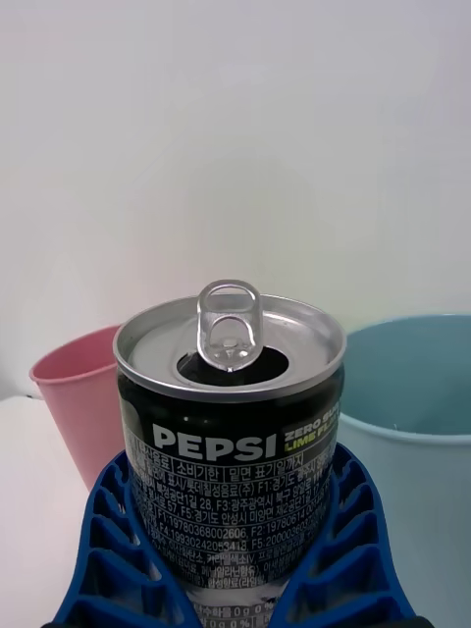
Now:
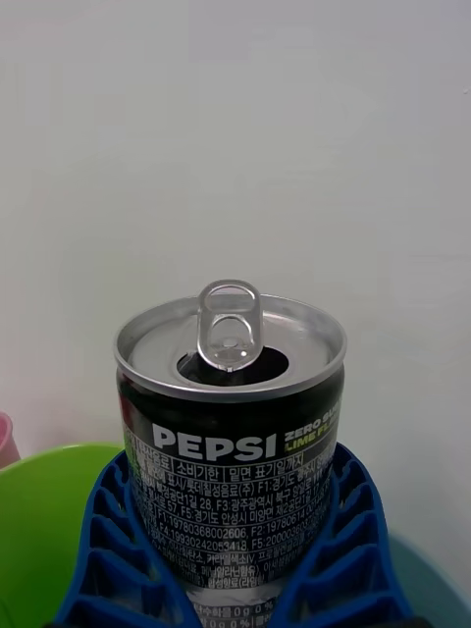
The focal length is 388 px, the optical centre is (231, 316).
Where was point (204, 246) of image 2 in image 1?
[312, 162]
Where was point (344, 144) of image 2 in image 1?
[419, 61]
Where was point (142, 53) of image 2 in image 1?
[258, 26]
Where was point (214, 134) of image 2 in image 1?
[317, 75]
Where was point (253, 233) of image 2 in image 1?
[351, 143]
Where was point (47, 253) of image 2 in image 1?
[186, 193]
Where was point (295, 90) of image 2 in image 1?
[378, 29]
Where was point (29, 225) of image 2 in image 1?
[172, 173]
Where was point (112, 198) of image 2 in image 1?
[238, 139]
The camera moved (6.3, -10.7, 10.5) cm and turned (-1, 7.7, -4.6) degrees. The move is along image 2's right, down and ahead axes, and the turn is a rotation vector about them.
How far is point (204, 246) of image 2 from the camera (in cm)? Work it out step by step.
In image 1: (312, 162)
Lens distortion: small
Without the rotation = (312, 162) rotated by (1, -7.7, 4.6) degrees = (271, 162)
Shift in y = 162 - 246 = -84 px
Pixels from centre = 162 - 316 = -154 px
Depth = (focal length × move down - pixels from centre × move ahead) / shift = (388 × (-10.7) - (-154) × 10.5) / (-84) = (-4151.6 - (-1617)) / (-84) = -2534.6 / (-84) = 30.2 cm
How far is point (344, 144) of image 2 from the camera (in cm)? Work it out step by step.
In image 1: (419, 61)
Lens distortion: too large to triangulate
Depth ≈ 24.6 cm
